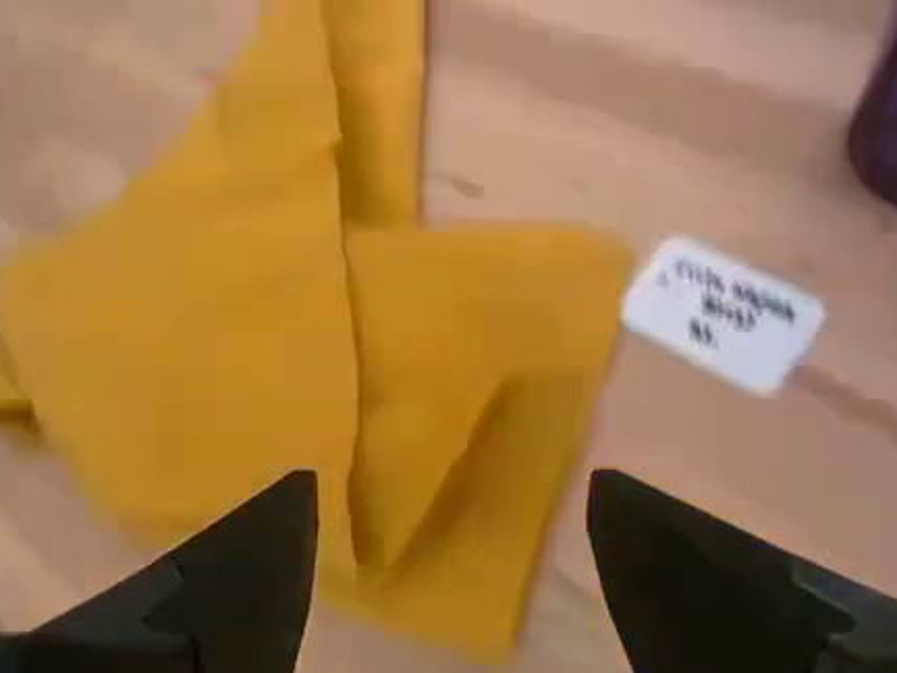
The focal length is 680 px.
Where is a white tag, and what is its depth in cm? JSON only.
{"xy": [721, 312], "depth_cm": 19.8}
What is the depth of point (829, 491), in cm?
17.4
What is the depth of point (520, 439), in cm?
19.8
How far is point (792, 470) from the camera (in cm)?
17.8
